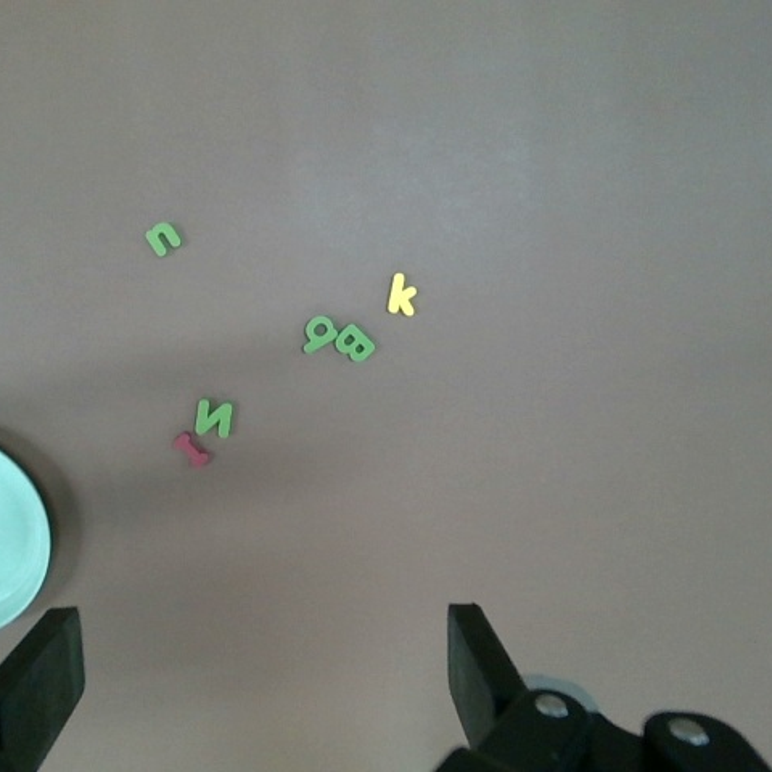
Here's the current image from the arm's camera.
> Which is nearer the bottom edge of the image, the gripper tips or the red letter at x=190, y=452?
The gripper tips
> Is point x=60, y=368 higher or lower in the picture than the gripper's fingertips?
Higher
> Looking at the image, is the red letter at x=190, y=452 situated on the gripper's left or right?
Left
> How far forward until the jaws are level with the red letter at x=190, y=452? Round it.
Around 0.39m
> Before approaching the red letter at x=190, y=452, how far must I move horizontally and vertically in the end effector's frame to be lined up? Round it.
0.09m left and 0.04m down
